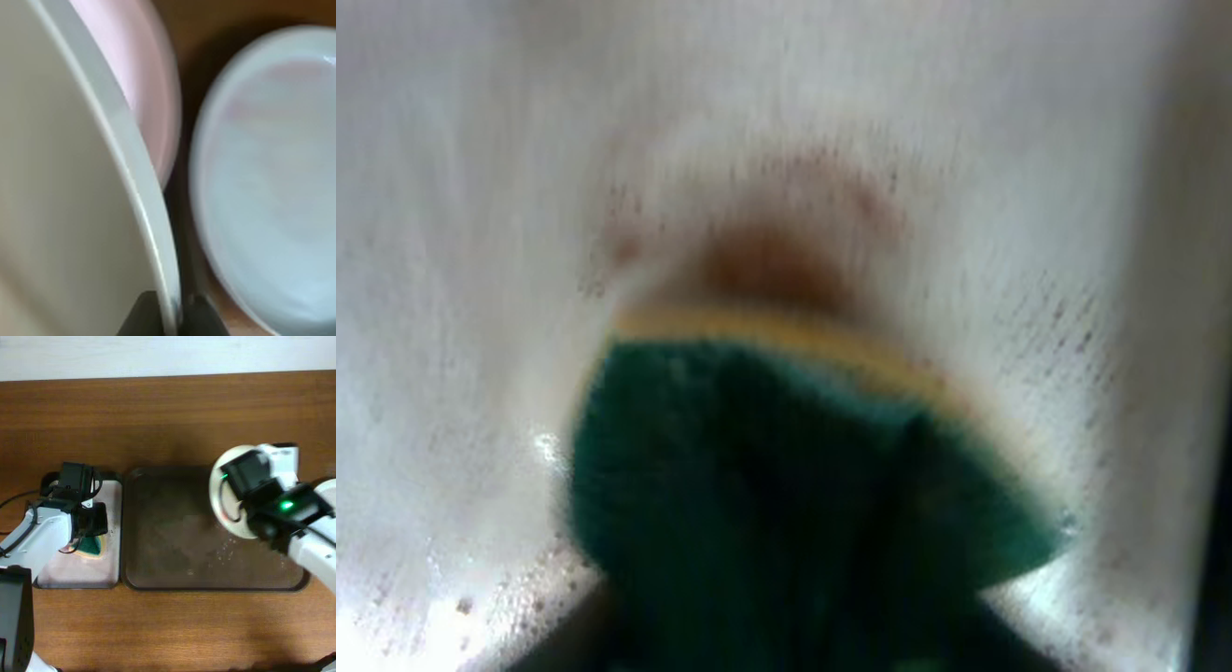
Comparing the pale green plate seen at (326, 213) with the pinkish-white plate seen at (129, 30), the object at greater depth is the pale green plate.
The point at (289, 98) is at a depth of 0.339 meters.
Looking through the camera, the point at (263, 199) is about 0.323 meters away.
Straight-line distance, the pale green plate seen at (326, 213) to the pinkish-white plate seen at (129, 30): 0.159 meters.
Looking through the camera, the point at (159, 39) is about 0.285 meters away.
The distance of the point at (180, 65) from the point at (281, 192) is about 0.093 meters.
